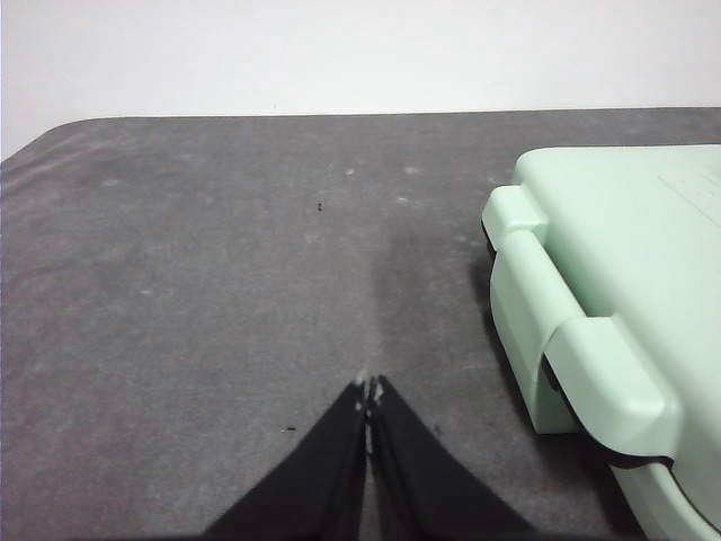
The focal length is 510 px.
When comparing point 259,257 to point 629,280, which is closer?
point 629,280

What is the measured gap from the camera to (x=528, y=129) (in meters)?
0.631

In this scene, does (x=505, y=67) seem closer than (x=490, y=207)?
No

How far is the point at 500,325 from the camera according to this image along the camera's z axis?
281 millimetres

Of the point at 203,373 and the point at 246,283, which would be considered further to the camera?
the point at 246,283

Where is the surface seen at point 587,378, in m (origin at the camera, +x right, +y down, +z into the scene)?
(0.078, 0.038, 0.183)

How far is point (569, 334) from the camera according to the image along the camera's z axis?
0.200 meters

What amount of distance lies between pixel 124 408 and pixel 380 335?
5.69 inches

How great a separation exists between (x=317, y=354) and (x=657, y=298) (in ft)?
0.583

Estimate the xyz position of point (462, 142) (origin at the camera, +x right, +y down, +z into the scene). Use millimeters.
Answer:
(108, -149, 594)

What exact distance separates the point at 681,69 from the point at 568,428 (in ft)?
2.115

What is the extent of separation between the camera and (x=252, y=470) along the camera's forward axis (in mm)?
235

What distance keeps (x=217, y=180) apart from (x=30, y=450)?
0.314 m

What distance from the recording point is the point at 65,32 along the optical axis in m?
0.614

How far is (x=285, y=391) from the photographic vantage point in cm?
27.4

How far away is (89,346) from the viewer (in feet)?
0.997

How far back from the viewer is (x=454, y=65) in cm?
66.4

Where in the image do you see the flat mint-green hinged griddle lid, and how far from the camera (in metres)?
(615,258), 0.223 metres
